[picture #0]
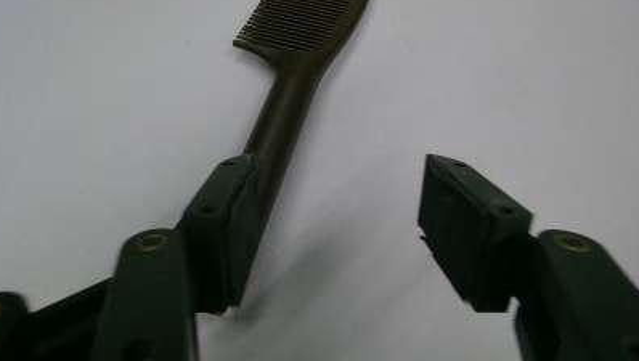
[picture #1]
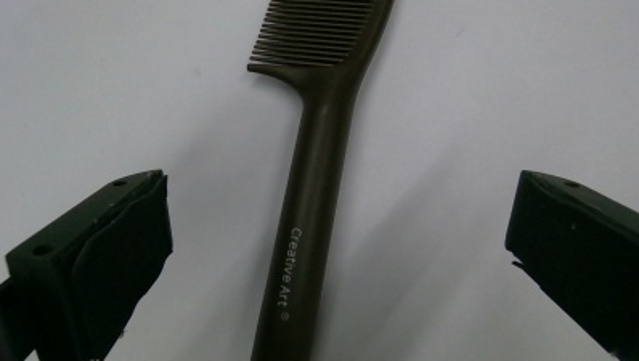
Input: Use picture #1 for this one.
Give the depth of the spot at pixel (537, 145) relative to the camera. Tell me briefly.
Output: I'd estimate 136 mm.
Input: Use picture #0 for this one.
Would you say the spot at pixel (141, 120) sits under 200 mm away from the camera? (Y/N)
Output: Y
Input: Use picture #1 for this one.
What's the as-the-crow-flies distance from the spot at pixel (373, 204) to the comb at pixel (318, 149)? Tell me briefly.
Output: Somewhere around 30 mm.
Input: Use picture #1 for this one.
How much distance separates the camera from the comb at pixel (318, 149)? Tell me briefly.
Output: Looks like 125 mm.
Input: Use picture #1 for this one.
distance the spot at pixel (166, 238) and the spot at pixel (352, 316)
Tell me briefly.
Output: I'd say 74 mm.
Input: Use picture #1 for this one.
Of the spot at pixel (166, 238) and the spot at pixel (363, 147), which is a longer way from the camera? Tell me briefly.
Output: The spot at pixel (363, 147) is further away.
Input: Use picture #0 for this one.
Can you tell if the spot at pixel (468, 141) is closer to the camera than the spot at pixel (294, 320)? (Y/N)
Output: N
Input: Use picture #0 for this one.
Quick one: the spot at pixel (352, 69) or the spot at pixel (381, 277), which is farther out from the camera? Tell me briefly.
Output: The spot at pixel (352, 69) is the farther one.
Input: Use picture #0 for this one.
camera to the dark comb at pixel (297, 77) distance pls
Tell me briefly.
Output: Depth: 150 mm.
